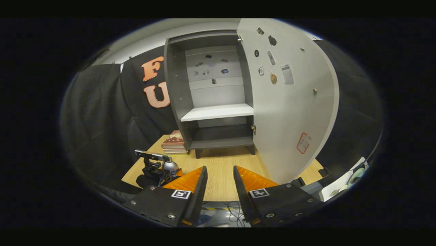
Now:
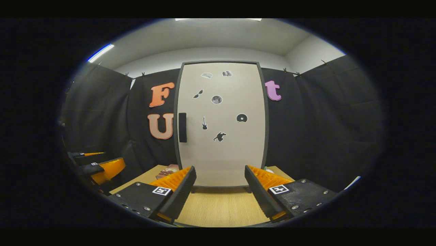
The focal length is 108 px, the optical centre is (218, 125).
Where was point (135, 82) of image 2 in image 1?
[124, 65]
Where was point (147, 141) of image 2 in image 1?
[148, 114]
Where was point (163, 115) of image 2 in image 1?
[159, 85]
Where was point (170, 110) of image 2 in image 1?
[163, 80]
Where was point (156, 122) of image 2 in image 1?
[153, 92]
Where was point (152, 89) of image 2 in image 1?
[143, 66]
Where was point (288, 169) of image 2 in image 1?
hidden
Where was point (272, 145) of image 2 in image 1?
hidden
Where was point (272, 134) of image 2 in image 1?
hidden
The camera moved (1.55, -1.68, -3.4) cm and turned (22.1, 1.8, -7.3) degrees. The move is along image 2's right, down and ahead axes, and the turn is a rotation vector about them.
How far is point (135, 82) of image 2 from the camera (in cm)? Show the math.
Same point in image 1: (124, 65)
Lens distortion: too large to triangulate
Estimated depth ~ 99.5 cm
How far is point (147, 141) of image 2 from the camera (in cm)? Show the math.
Same point in image 1: (148, 114)
Lens distortion: too large to triangulate
Estimated depth ~ 103.5 cm
